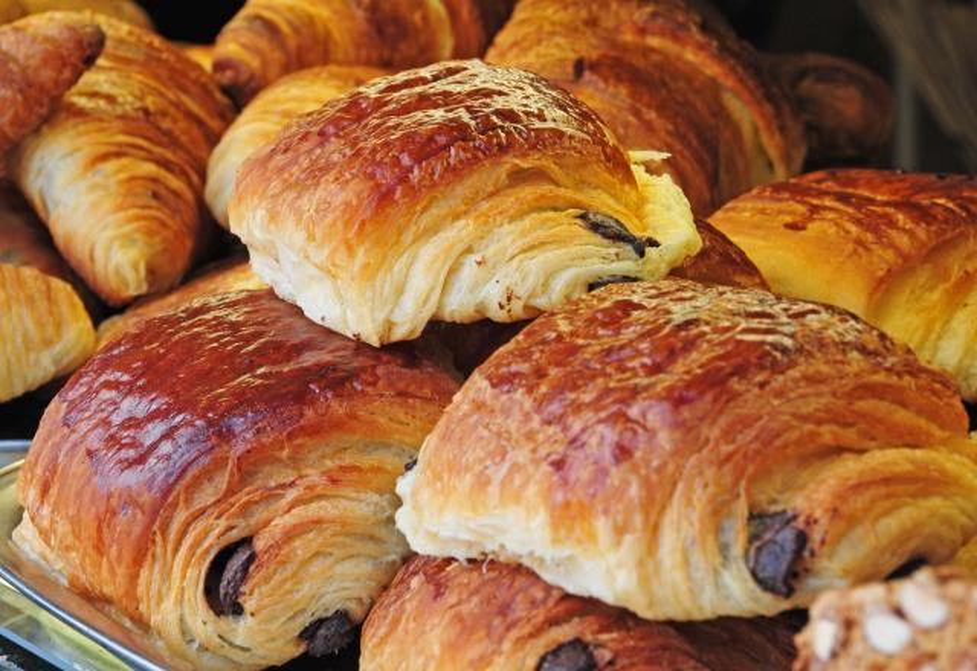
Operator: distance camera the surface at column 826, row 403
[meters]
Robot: Roughly 0.407 metres from the viewpoint.
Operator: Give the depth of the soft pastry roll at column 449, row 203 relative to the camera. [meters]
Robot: Around 0.473 metres.
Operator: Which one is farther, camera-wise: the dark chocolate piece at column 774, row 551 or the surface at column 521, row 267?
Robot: That would be the surface at column 521, row 267.
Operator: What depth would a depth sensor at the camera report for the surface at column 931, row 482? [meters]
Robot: Somewhere near 0.412 metres.
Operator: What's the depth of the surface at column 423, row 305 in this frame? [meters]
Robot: That's 0.474 metres.
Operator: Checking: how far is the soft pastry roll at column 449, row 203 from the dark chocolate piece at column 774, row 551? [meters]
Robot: Roughly 0.125 metres.
